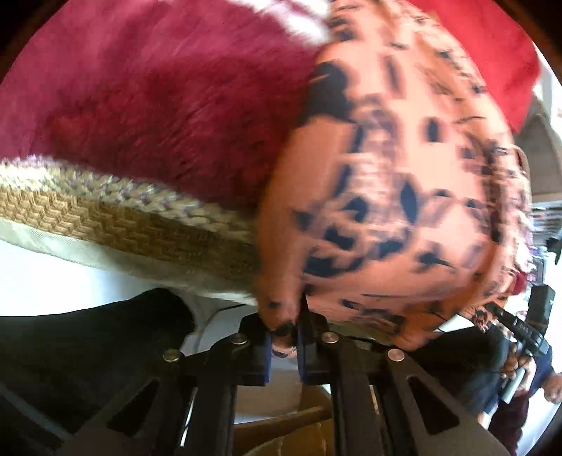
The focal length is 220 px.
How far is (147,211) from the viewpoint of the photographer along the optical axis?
0.073 meters

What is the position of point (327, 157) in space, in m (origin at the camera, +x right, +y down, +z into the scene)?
(0.015, -0.025, 0.062)

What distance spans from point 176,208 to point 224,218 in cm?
1.9

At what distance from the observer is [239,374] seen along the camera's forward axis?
0.061 metres

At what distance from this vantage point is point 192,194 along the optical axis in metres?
0.070

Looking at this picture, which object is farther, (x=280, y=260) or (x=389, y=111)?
(x=280, y=260)

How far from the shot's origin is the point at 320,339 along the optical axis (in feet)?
0.252

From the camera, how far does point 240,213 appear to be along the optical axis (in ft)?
0.258

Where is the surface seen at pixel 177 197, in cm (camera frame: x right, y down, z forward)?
(-3.7, -1.4, 7.0)

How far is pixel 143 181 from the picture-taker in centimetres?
6.3

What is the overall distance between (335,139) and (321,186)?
0.053 ft

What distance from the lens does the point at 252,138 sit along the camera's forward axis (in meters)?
0.063

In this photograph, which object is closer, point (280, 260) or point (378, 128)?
point (378, 128)

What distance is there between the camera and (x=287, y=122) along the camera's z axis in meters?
0.063

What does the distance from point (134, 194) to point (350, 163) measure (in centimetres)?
7.8

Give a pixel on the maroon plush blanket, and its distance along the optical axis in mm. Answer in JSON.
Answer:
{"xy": [158, 116], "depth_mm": 50}

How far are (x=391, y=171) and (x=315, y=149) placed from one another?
0.029 metres
